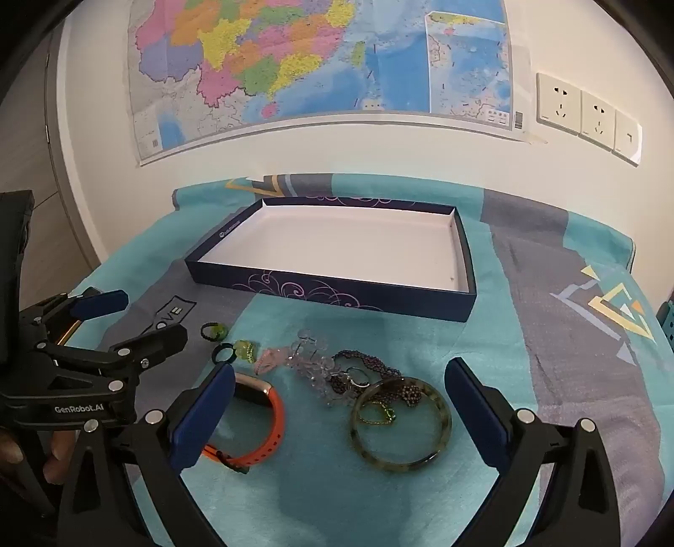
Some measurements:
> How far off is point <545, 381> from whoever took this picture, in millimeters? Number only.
141
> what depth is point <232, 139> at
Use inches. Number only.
17.0
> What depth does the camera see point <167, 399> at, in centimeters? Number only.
15.8
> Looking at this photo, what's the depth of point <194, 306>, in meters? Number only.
0.242
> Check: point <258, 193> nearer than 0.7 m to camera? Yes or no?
Yes.
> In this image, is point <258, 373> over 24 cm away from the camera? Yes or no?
No.
